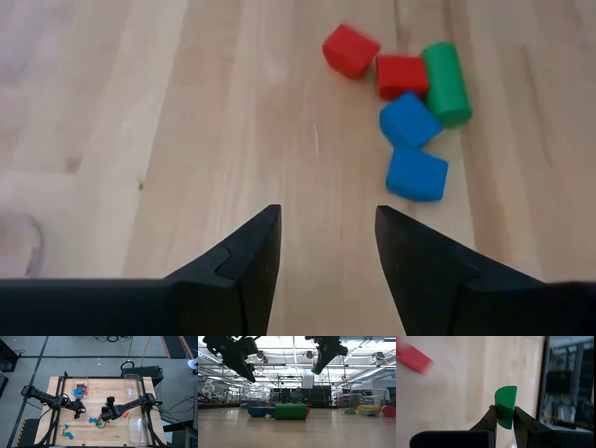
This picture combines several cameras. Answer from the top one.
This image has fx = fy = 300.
Input: The green cylinder seen at (447,83) within 30 cm of the fingers' ends?
1. No 2. Yes
Output: 2
